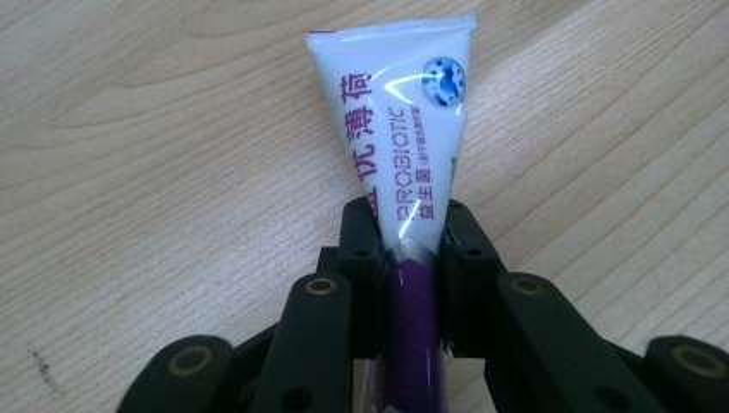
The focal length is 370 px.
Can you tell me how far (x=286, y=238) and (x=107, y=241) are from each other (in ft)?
0.185

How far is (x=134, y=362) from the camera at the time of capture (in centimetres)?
11.2

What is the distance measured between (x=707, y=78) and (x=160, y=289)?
188 mm

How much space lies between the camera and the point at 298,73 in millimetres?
123

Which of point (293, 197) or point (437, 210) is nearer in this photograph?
point (437, 210)

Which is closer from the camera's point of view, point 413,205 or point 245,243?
point 413,205

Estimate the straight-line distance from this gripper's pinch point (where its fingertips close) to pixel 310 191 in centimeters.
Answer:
3.0

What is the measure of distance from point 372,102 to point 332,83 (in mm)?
11

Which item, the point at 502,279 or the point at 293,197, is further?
the point at 293,197

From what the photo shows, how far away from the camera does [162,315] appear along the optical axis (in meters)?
0.113

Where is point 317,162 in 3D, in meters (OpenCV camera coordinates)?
(-0.015, -0.014, 0.119)

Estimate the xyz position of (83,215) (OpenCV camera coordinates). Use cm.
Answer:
(-8.9, 0.3, 11.7)

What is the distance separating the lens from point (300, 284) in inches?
2.86

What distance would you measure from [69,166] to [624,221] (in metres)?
0.178

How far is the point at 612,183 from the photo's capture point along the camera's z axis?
0.118 metres

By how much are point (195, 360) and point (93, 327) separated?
80 millimetres

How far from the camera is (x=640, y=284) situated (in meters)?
0.113

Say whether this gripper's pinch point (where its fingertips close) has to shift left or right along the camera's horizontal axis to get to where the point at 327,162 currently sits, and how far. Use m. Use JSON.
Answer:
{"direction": "left", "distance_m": 0.021}

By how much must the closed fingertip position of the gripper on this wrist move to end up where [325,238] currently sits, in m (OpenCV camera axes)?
(-0.022, 0.002, 0.003)

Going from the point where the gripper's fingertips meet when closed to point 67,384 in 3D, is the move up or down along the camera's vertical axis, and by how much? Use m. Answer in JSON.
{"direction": "down", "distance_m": 0.046}

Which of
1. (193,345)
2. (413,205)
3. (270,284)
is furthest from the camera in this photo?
(270,284)

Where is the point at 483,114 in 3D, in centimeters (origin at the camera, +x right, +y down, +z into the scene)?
(3.9, -3.0, 12.1)

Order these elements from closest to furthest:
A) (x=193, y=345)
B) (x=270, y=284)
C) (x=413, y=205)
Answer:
(x=193, y=345) → (x=413, y=205) → (x=270, y=284)

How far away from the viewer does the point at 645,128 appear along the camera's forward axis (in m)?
0.120

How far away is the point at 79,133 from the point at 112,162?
1.5 centimetres

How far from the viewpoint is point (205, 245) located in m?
0.116

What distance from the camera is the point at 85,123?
0.121m
